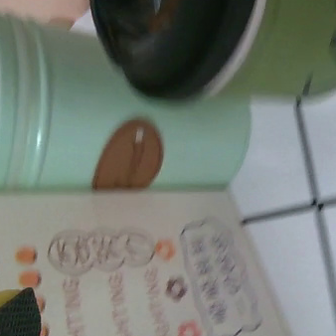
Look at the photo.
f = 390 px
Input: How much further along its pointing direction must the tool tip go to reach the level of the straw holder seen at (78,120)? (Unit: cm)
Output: 11.6 cm
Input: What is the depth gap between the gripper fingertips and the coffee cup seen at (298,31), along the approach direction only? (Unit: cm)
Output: 9.3 cm
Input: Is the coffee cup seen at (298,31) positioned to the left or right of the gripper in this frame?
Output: right
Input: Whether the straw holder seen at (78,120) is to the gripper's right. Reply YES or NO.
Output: NO
